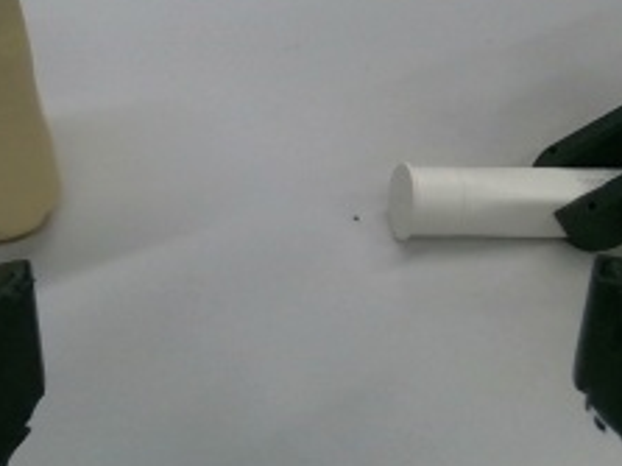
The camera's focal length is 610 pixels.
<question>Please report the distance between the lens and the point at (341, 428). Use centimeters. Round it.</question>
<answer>17 cm.</answer>
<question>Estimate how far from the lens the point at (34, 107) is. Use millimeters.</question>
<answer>177 mm.</answer>
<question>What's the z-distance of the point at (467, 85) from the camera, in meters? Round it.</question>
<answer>0.31 m.</answer>
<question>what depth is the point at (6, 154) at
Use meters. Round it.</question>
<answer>0.18 m.</answer>
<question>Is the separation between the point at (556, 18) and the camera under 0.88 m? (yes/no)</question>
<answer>Yes.</answer>
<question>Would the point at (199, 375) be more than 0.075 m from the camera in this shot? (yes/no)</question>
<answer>Yes.</answer>
